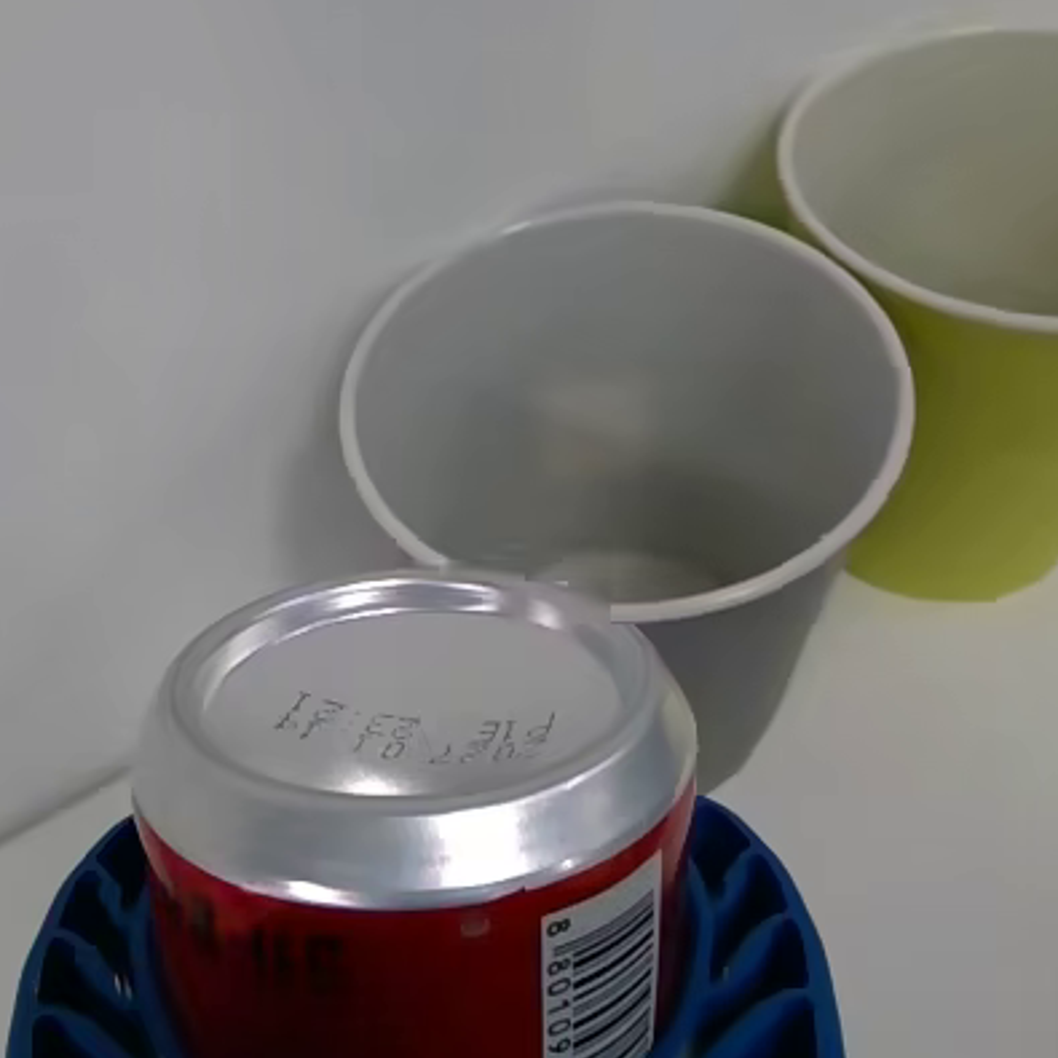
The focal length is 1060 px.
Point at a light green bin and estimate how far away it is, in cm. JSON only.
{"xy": [976, 322], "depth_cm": 38.6}
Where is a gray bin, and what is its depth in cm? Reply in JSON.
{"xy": [630, 429], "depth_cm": 54.1}
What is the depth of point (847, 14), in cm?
48.2
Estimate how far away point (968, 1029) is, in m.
0.437
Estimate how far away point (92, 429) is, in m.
0.414
